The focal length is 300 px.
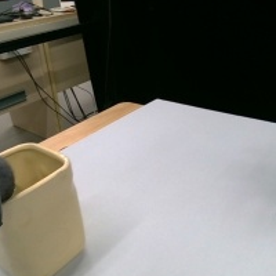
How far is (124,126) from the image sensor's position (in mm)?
583

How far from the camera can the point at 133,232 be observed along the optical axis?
0.335 metres

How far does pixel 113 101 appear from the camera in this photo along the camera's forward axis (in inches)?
61.89

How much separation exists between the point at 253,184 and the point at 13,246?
303 mm

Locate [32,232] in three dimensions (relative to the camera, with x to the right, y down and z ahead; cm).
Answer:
(-8.9, 8.0, 24.3)

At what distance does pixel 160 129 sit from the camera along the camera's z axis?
561 millimetres

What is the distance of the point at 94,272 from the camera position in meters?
0.288

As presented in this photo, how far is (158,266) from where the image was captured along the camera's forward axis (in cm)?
29.3

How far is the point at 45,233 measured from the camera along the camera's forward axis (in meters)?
0.255

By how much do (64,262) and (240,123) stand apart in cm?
40.5

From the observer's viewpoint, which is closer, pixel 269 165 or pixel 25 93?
pixel 269 165

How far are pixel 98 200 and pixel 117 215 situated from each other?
40 millimetres

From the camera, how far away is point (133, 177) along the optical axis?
1.408 feet

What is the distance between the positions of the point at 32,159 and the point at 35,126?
1.756 metres

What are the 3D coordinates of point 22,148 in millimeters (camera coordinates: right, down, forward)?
(-119, 11, 298)

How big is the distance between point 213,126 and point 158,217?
10.18 inches

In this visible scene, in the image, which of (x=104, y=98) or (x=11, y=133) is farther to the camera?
(x=11, y=133)

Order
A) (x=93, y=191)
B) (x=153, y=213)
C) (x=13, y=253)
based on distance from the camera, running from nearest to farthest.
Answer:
(x=13, y=253)
(x=153, y=213)
(x=93, y=191)

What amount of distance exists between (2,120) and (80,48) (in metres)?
0.943

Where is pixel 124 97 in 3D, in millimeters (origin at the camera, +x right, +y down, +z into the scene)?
(-73, -214, 1594)

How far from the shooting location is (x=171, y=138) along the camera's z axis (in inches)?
20.70

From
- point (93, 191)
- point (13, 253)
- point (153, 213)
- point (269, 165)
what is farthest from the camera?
point (269, 165)

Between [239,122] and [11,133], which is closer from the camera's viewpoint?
[239,122]
